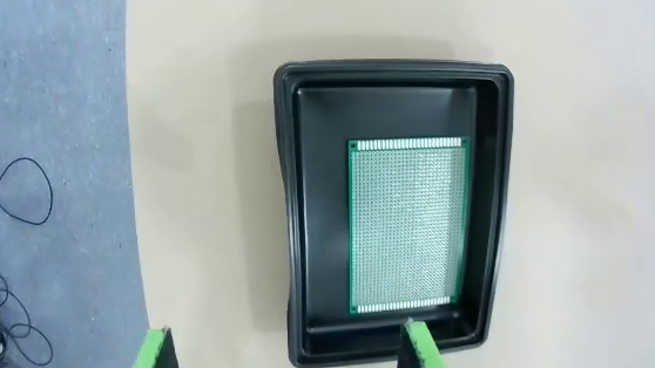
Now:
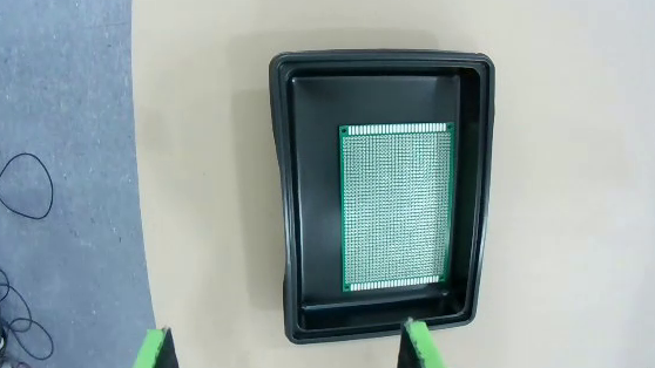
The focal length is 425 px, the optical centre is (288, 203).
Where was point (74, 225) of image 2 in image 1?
[73, 231]
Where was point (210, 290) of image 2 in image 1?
[210, 311]
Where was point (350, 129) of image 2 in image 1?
[360, 144]
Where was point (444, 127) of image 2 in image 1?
[459, 141]
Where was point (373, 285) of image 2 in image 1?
[382, 306]
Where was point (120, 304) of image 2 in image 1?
[120, 310]
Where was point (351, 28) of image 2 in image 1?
[361, 36]
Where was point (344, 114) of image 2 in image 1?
[353, 127]
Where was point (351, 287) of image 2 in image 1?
[358, 309]
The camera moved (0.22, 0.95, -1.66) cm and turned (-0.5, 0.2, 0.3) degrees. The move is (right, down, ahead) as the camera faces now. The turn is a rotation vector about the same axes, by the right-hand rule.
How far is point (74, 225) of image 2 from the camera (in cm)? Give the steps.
In image 1: (73, 231)
Lens distortion: too large to triangulate
Depth by eye ≈ 117.1 cm
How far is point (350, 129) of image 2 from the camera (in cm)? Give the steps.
In image 1: (360, 144)
Lens distortion: small
With the camera's turn undone = (360, 144) rotated by (0.5, -0.2, -0.3) degrees = (358, 140)
Disparity in y = 140 - 129 = 11 px
Pixels from centre = 140 - 203 = -63 px
Depth = (focal length × move down - pixels from centre × move ahead) / disparity = (425 × 0.95 - (-63) × (-1.66)) / 11 = (403.75 - 104.58) / 11 = 299.17 / 11 = 27.2 cm
